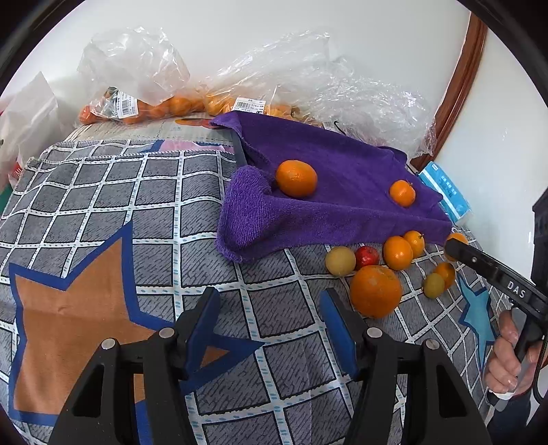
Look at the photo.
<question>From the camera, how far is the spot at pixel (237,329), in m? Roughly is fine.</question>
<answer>The range from the camera to the spot at pixel (237,329) is 0.11 metres.</answer>
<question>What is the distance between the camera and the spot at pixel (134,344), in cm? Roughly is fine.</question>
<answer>The depth of the spot at pixel (134,344) is 6 centimetres.</answer>
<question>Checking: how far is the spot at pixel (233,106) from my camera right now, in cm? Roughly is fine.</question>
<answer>The estimated depth of the spot at pixel (233,106) from the camera is 31 centimetres.</answer>
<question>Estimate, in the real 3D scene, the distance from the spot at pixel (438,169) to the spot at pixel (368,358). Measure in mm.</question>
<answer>Going straight from the spot at pixel (438,169) to the spot at pixel (368,358) covers 508 millimetres.</answer>
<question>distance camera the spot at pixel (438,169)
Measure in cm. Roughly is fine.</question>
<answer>The depth of the spot at pixel (438,169) is 36 centimetres.</answer>
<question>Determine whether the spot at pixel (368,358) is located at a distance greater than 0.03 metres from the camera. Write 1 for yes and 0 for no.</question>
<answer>1</answer>
